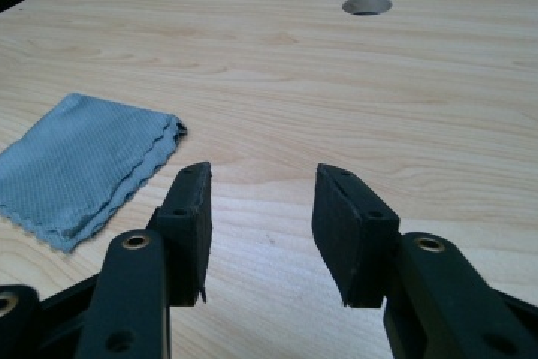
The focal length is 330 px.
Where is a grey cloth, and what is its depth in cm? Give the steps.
Location: (66, 175)
Edges: (13, 220), (148, 109)
Apparent size = √((148 − 13)² + (220 − 109)²) = 175 px
True size ≈ 12.4 cm
Distance from the camera = focal length × true size ÷ apparent size = 330 × 12.4 ÷ 175 = 23.4 cm
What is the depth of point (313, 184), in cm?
19.8
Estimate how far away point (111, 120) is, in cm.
26.3
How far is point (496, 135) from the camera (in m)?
0.20
